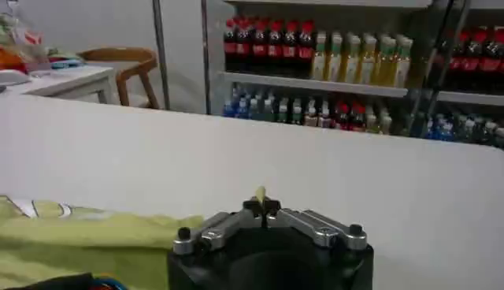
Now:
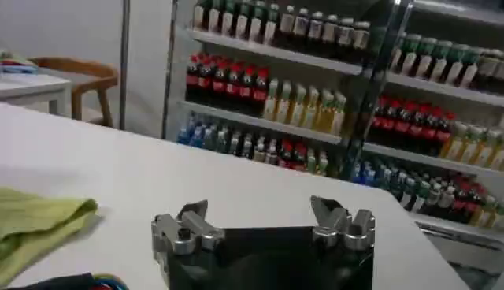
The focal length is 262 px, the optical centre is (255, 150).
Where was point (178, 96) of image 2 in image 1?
[218, 68]
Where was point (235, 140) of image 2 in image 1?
[284, 107]
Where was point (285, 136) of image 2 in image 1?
[339, 96]
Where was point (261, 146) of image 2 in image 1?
[312, 110]
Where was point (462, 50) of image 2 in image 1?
out of view
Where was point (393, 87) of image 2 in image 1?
[477, 15]
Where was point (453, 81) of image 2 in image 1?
out of view
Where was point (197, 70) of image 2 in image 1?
[234, 36]
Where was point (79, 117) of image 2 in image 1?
[127, 104]
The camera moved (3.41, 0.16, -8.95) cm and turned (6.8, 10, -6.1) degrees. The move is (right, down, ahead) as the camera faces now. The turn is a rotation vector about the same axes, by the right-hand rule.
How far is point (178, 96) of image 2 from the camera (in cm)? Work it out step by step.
In image 1: (218, 68)
Lens distortion: small
Without the rotation = (218, 68) rotated by (-6.8, -10, 6.1) degrees = (179, 93)
Shift in y = 93 − 96 = -3 px, too small to triangulate
Depth by eye ≈ 139.6 cm
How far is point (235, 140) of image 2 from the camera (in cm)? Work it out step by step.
In image 1: (284, 107)
Lens distortion: small
Without the rotation = (284, 107) rotated by (-6.8, -10, 6.1) degrees = (241, 139)
Shift in x = 241 − 235 = 6 px, too small to triangulate
Depth by eye ≈ 144.3 cm
